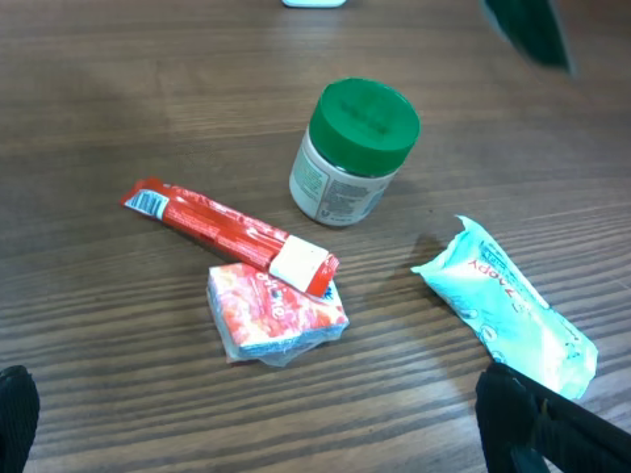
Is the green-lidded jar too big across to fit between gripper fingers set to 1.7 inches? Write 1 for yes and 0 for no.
1
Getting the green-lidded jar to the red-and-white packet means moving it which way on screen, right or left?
left
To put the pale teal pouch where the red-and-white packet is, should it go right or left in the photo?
left
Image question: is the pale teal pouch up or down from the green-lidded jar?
down
